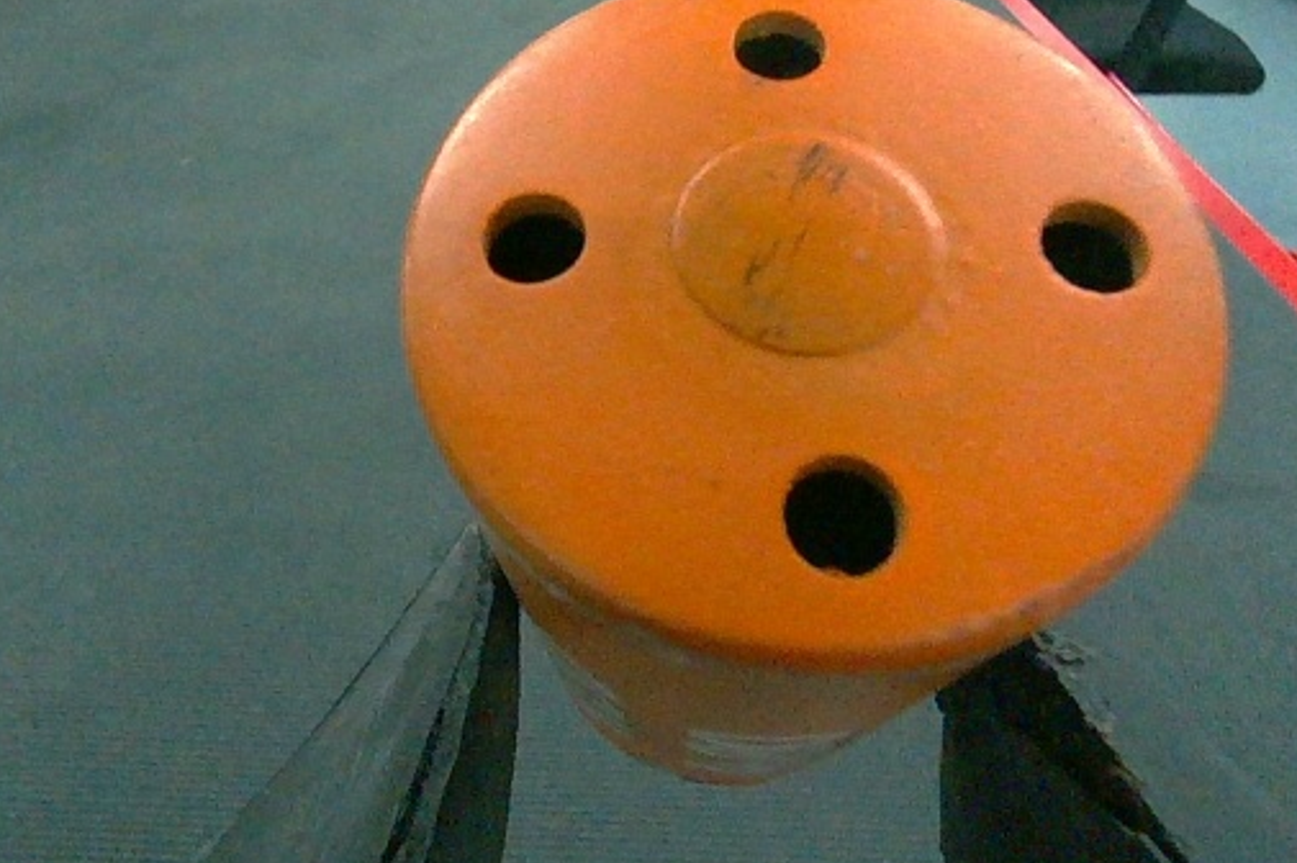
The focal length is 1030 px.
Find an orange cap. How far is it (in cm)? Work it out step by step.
Position in the image: (815, 342)
Endpoints: (477, 507), (1148, 138)
Apparent span = √((1148 − 477)² + (507 − 138)²) = 766 px
Physical span ≈ 5.0 cm
Distance = focal length × physical span / apparent span = 1030 × 5.0 / 766 = 6.7 cm
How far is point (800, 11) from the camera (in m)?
0.071
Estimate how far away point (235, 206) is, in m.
0.601
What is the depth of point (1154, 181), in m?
0.066
